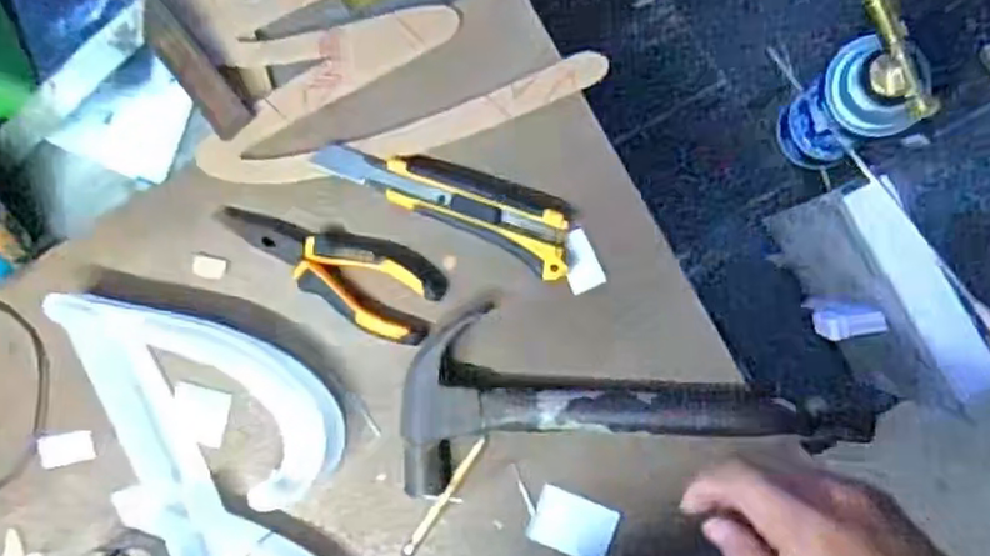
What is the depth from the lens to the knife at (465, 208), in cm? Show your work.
Opposite edges: (316, 153), (568, 276)
Physical size parallel to the image plane: about 18.5 cm
Size in the image = sqrt((568 - 316)^2 + (276 - 153)^2) = 280 px
Focal length: about 870 px
Distance from the camera = focal length * physical size / size in the image = 870 * 18.5 / 280 = 57.5 cm
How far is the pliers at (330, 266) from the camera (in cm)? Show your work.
Opposite edges: (225, 207), (437, 301)
Physical size parallel to the image plane: about 15.6 cm
Size in the image = sqrt((437 - 225)^2 + (301 - 207)^2) = 232 px
Distance from the camera = focal length * physical size / size in the image = 870 * 15.6 / 232 = 58.5 cm
